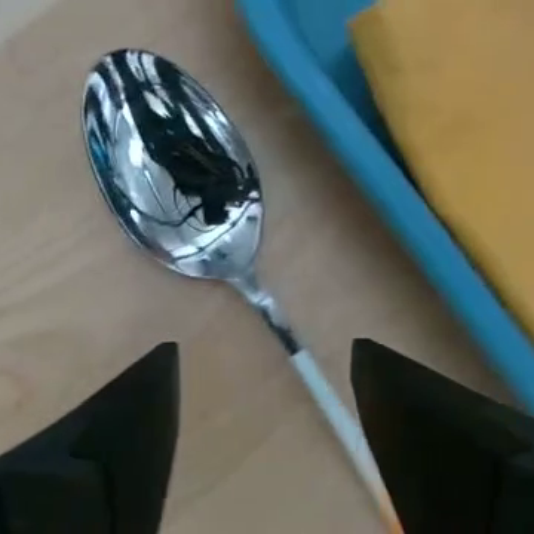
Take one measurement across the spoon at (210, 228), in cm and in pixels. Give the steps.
Physical span ≈ 15.8 cm
Opposite edges: (103, 55), (375, 496)
Span in the image = sqrt((375 - 103)^2 + (496 - 55)^2) = 518 px
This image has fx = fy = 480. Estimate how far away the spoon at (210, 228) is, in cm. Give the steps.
Depth = focal length * physical span / span in the image = 480 * 15.8 / 518 = 14.6 cm
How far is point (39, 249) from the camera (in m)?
0.147
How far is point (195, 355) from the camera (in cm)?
14.9
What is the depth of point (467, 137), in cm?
14.9
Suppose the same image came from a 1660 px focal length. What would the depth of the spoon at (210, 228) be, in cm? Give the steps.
Depth = focal length * physical span / span in the image = 1660 * 15.8 / 518 = 50.6 cm
